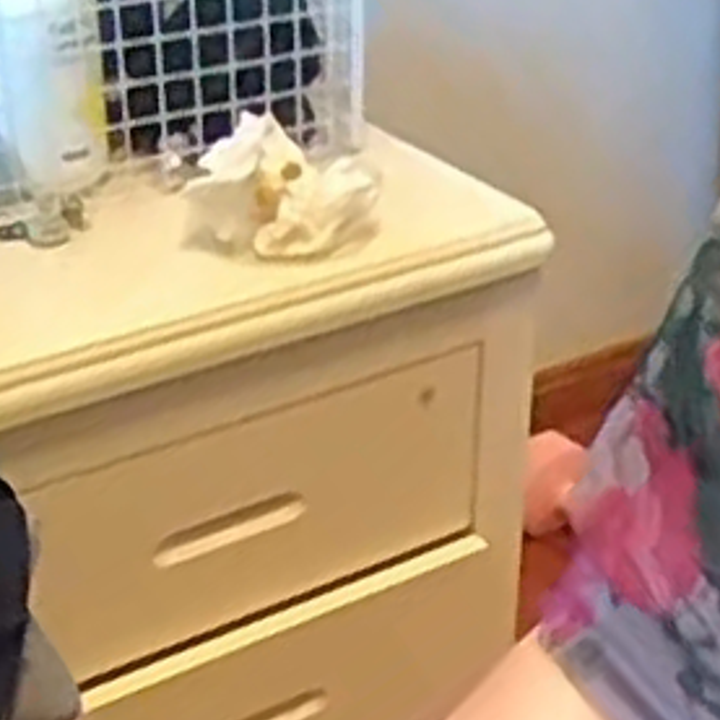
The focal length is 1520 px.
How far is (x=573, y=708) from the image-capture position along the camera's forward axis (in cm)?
35.3

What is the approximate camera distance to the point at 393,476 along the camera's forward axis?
1.002 m

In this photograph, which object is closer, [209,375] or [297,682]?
[209,375]

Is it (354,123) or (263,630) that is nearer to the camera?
(263,630)

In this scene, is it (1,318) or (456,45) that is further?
(456,45)

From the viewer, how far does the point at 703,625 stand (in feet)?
1.031

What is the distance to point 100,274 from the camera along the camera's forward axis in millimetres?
924

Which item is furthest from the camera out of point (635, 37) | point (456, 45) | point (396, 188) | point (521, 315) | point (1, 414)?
point (635, 37)

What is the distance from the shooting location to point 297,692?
1.004m

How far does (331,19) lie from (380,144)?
0.104 m

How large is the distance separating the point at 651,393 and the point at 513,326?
2.248 ft

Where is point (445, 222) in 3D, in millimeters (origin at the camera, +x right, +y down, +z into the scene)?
(53, -86, 953)

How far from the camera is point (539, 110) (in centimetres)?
145.0

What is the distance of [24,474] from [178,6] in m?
0.324

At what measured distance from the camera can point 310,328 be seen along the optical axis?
3.007ft

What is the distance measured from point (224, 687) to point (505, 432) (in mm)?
258

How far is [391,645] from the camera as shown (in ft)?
3.388

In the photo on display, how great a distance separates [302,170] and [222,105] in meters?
0.110

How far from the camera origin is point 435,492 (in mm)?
1025

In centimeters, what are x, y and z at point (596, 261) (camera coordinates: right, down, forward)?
(24.9, -10.4, 161.2)

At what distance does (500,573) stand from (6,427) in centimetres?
40.8

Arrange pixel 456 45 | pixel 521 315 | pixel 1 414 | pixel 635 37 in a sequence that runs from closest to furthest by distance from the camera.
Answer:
1. pixel 1 414
2. pixel 521 315
3. pixel 456 45
4. pixel 635 37

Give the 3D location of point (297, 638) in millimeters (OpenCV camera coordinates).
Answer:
(-41, 184, 992)
